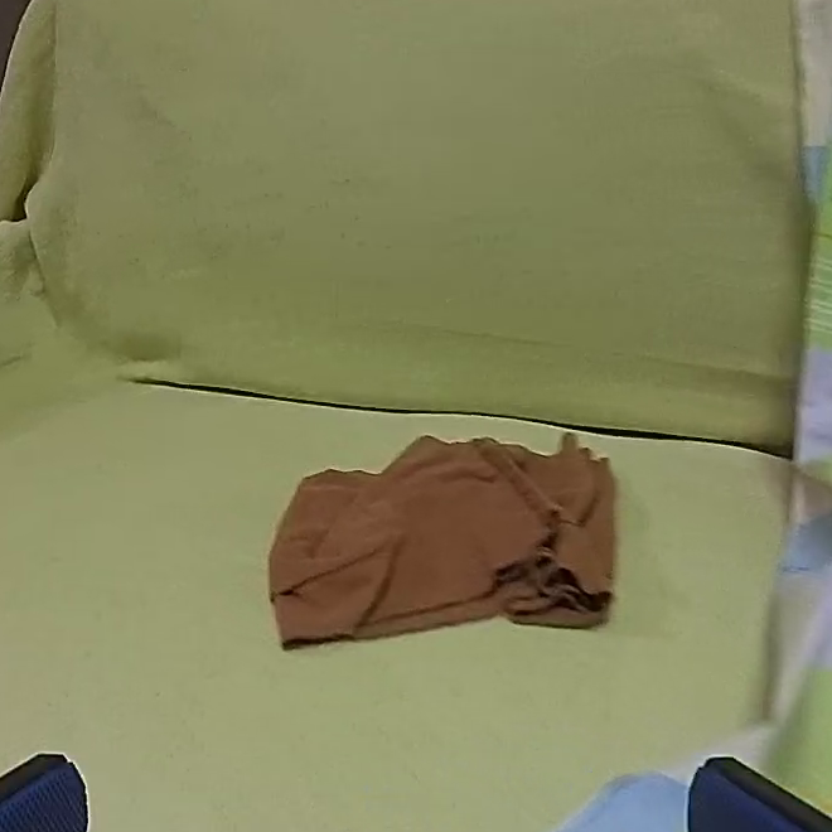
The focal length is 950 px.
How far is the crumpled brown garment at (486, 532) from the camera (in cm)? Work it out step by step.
Physical size ≈ 19.7 cm
Edges: (271, 548), (616, 524)
Apparent size = √((616 - 271)² + (548 - 524)²) = 346 px
Distance = focal length × physical size / apparent size = 950 × 19.7 / 346 = 54.1 cm
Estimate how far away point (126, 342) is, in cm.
87.6
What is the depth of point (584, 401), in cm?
69.9
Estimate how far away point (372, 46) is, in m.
0.69
